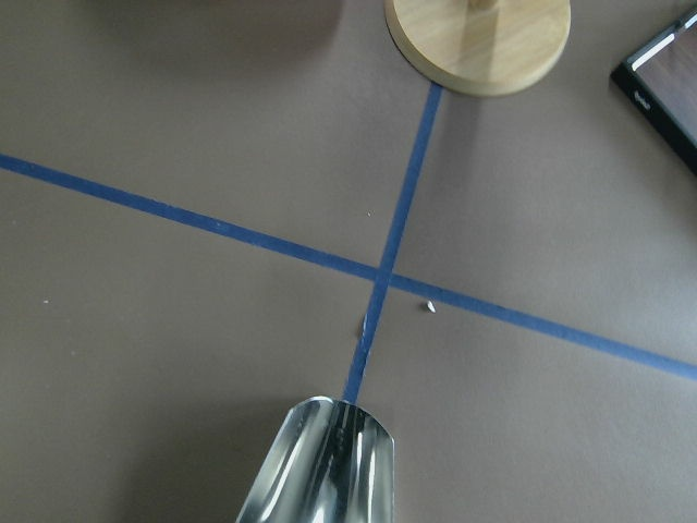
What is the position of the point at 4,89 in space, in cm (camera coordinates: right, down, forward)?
(-25.0, -12.3, 36.3)

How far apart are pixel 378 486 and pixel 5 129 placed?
35.6 centimetres

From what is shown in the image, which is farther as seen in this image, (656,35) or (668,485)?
(656,35)

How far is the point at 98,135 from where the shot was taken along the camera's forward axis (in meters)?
0.362

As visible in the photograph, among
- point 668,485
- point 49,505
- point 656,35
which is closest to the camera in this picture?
point 49,505

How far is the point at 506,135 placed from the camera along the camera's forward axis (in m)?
0.390

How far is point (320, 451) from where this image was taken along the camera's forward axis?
1.046 feet

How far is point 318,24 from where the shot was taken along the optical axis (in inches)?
15.50

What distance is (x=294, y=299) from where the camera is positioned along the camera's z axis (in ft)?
1.157

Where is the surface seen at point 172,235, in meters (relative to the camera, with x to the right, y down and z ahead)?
(-0.124, -0.017, 0.354)

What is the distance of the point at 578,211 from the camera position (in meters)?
0.383

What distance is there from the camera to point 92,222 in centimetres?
35.1

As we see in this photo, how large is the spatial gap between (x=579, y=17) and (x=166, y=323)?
405 mm

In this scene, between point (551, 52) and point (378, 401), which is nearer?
point (378, 401)

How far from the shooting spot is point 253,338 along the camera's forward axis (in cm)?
34.5

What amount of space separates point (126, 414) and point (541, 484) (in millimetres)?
282

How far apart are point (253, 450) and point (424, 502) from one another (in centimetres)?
11.9

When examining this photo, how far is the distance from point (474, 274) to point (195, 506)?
244mm

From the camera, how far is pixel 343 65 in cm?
38.9

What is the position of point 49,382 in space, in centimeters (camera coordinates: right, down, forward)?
(-19.7, 8.1, 32.9)

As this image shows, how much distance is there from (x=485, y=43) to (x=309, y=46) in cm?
13.6

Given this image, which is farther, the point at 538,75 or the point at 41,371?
the point at 538,75

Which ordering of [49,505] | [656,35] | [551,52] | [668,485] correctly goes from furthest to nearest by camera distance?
[656,35], [551,52], [668,485], [49,505]
